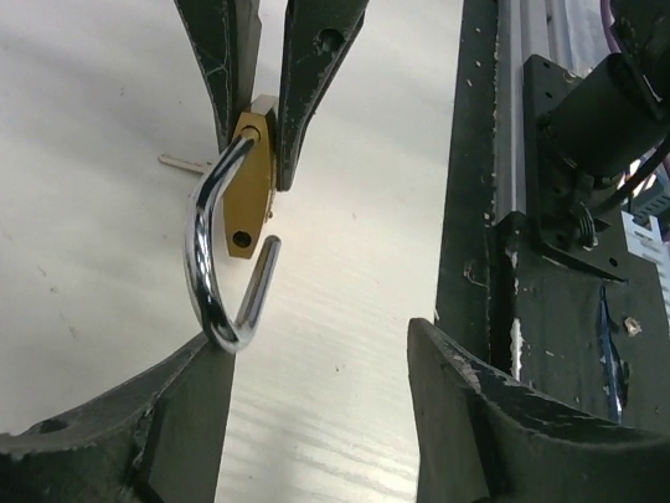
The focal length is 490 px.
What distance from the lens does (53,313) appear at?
177 millimetres

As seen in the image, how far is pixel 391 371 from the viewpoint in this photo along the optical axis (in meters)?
0.217

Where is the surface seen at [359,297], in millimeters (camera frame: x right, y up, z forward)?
(11, -22, 230)

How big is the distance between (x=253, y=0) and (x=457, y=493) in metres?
0.160

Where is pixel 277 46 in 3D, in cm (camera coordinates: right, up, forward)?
(-3.5, 12.5, 29.9)

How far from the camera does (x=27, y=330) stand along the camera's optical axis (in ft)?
0.559

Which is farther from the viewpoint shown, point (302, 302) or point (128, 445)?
point (302, 302)

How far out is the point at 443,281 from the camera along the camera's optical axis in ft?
0.914

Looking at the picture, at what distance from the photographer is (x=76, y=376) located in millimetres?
169

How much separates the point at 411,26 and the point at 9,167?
29.0 centimetres

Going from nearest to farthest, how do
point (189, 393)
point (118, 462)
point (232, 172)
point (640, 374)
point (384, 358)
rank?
point (118, 462)
point (189, 393)
point (232, 172)
point (384, 358)
point (640, 374)

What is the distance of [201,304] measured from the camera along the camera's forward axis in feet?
0.351

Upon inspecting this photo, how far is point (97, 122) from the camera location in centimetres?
22.5

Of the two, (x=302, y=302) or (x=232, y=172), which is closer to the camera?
(x=232, y=172)

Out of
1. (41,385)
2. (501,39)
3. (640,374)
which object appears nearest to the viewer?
(41,385)

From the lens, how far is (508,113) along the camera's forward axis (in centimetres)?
36.9

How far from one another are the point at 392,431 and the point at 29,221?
171mm

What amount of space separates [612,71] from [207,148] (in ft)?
0.789

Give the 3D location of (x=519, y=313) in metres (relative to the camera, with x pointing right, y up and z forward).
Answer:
(0.099, -0.033, 0.260)

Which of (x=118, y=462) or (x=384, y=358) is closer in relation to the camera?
(x=118, y=462)

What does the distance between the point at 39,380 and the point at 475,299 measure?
0.715 feet

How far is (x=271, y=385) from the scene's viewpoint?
0.635 feet

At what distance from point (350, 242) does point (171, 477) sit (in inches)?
6.69
